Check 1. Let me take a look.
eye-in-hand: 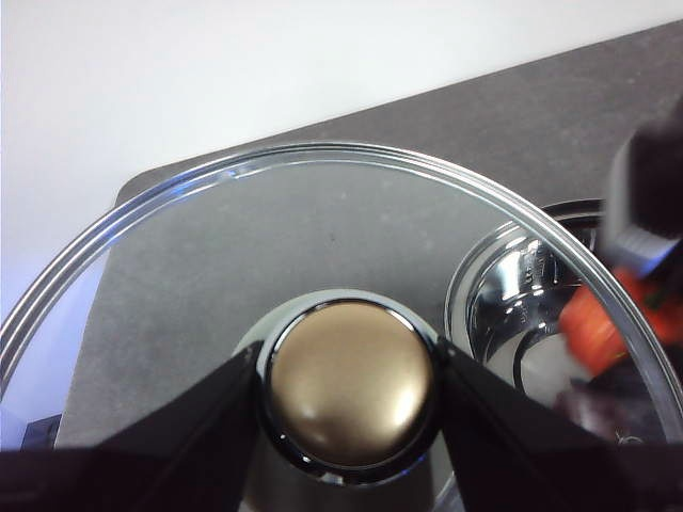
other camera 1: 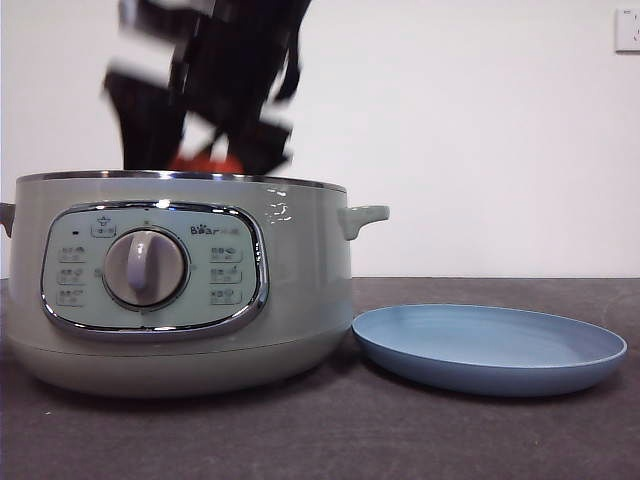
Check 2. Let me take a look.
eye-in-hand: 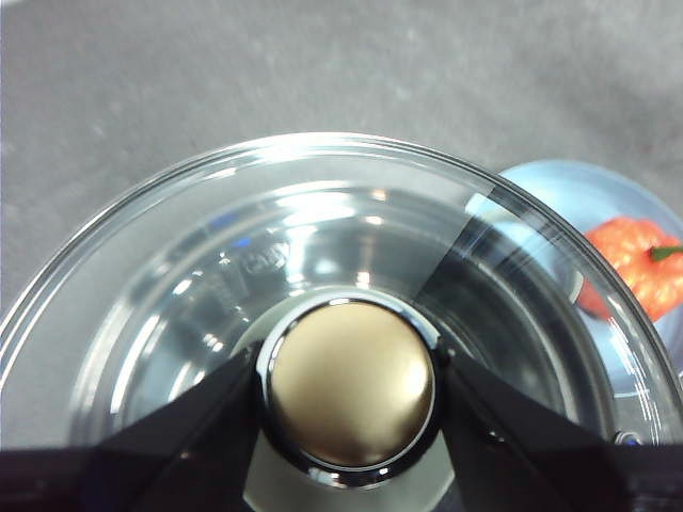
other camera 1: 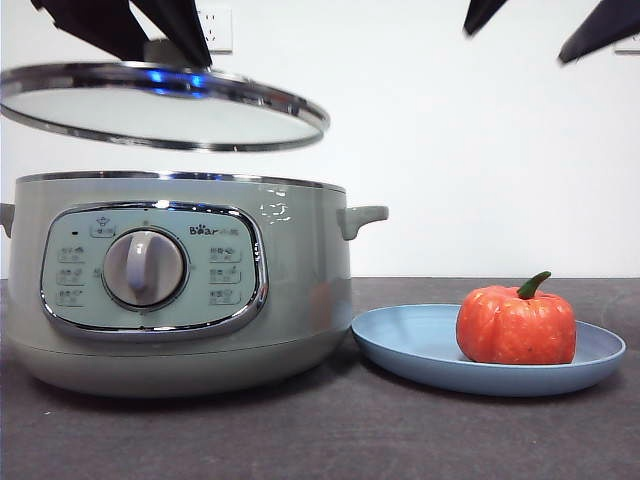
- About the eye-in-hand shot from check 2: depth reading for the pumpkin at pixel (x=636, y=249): 35.5 centimeters
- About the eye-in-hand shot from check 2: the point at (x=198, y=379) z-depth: 19.6 centimeters
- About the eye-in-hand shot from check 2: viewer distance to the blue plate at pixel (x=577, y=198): 44.3 centimeters
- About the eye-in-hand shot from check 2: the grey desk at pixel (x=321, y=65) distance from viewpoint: 51.4 centimeters
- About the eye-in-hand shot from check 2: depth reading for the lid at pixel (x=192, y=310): 19.6 centimeters
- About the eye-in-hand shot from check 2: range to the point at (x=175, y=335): 19.4 centimeters
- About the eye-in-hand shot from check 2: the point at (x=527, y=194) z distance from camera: 19.0 centimeters
